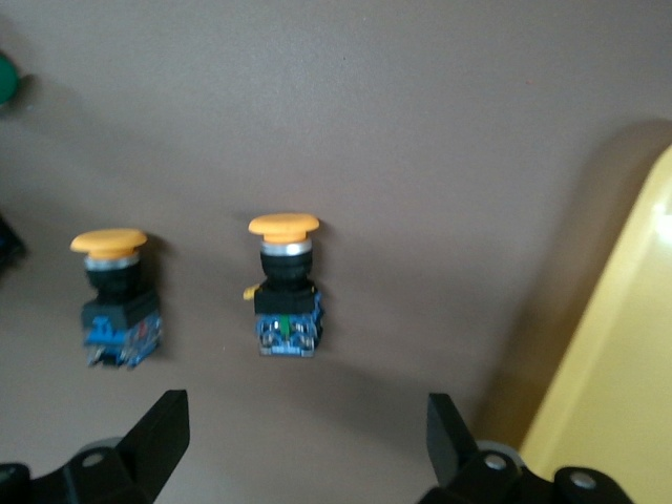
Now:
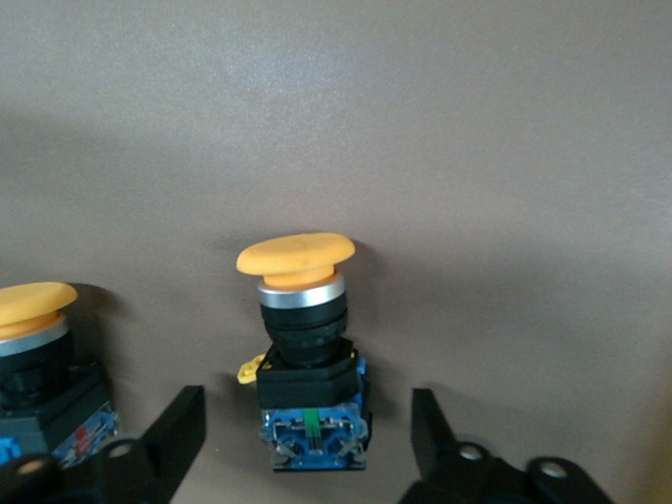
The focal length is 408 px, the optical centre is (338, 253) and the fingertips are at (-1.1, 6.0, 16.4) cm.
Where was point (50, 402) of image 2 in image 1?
[127, 302]
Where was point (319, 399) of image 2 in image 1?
[290, 310]
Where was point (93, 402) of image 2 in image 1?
[150, 308]
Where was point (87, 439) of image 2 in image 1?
[145, 328]
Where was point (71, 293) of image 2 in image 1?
[143, 237]
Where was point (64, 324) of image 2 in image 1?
[138, 256]
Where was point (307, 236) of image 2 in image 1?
[291, 214]
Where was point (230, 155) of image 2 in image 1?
[249, 160]
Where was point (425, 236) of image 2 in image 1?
[365, 221]
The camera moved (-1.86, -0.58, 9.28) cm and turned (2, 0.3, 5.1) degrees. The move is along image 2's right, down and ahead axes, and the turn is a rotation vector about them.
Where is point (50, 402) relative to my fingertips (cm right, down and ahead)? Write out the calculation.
Match in image 1: (127, 302)
Lens distortion: small
With the camera's turn undone = (127, 302) rotated by (-2, -0.3, -5.1) degrees = (129, 336)
Shift in x = 129 - 50 = 79 px
Pixels from centre = 129 - 338 = -209 px
Depth = (focal length × move right - pixels from centre × move ahead) / shift = (408 × (-1.86) - (-209) × 9.28) / 79 = (-758.88 - (-1939.52)) / 79 = 1180.64 / 79 = 14.9 cm
Right of the camera ≈ -10.7 cm
Down from the camera ≈ 5.5 cm
Offset = (right, down, depth) - fingertips = (-10.7, 5.5, 14.9) - (-1.1, 6.0, 16.4) = (-9.6, -0.5, -1.5) cm
Between the fingers? no
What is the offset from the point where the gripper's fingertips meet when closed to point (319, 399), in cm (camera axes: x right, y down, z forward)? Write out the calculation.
Match in image 1: (290, 310)
Lens distortion: small
With the camera's turn undone = (290, 310) rotated by (-2, -0.3, -5.1) degrees = (293, 329)
Shift in y = 329 - 399 = -70 px
Pixels from centre = 329 - 253 = 76 px
Depth = (focal length × move down - pixels from centre × move ahead) / shift = (408 × (-0.58) - 76 × 9.28) / (-70) = (-236.64 - 705.28) / (-70) = -941.92 / (-70) = 13.5 cm
Right of the camera = (x - centre x) × depth / focal length = (319 - 338) × 13.5 / 408 = -0.6 cm
Down from the camera = (y - centre y) × depth / focal length = (399 - 253) × 13.5 / 408 = 4.8 cm
Offset = (right, down, depth) - fingertips = (-0.6, 4.8, 13.5) - (-1.1, 6.0, 16.4) = (0.5, -1.2, -2.9) cm
Between the fingers? maybe
